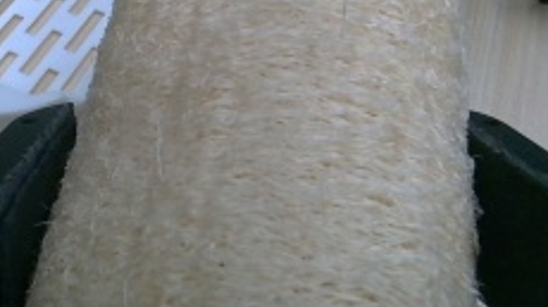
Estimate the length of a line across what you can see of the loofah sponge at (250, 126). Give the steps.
Physical size ≈ 5.4 cm
Edge pixels: (79, 126), (465, 126)
Size in the image = 465 - 79 = 386 px
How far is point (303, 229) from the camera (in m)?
0.054
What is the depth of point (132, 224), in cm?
5.9
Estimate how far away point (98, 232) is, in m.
0.061
